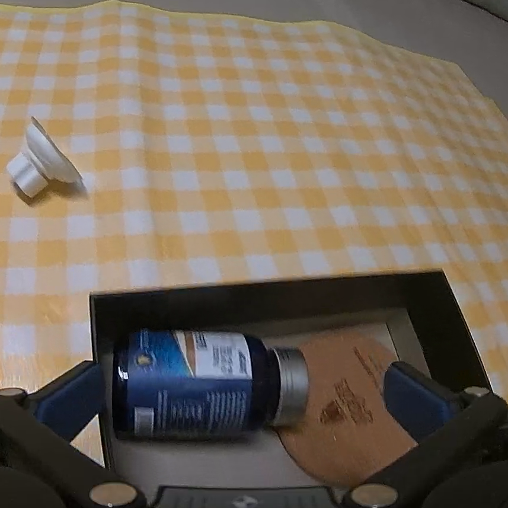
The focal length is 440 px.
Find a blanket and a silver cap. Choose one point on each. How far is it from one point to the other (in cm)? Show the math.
Blanket: at (239, 150), depth ≈ 35.5 cm
Silver cap: at (292, 367), depth ≈ 21.3 cm
Offset across the image ≈ 14.6 cm
Depth offset = 35.5 − 21.3 = 14.2 cm
Distance = √(offset across the image² + depth offset²) = √(14.6² + 14.2²) = 20.4 cm
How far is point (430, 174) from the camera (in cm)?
40.1
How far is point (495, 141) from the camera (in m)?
0.50
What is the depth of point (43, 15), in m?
0.39
